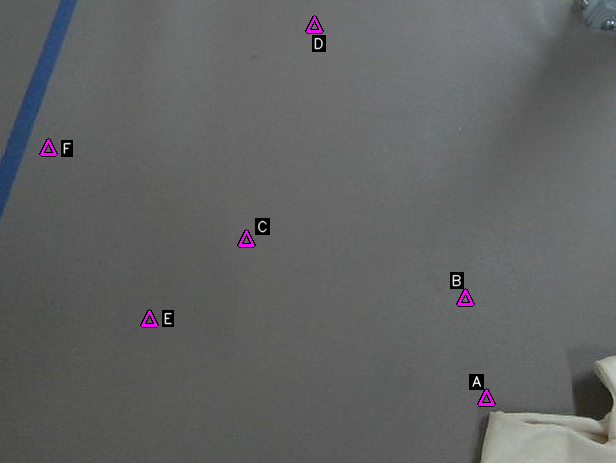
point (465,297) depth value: 33.3 centimetres
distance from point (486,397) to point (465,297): 5.6 centimetres
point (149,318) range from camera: 29.7 centimetres
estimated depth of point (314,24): 39.4 centimetres
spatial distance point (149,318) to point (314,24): 22.6 centimetres
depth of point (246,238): 32.3 centimetres
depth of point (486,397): 31.1 centimetres
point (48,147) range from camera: 32.5 centimetres
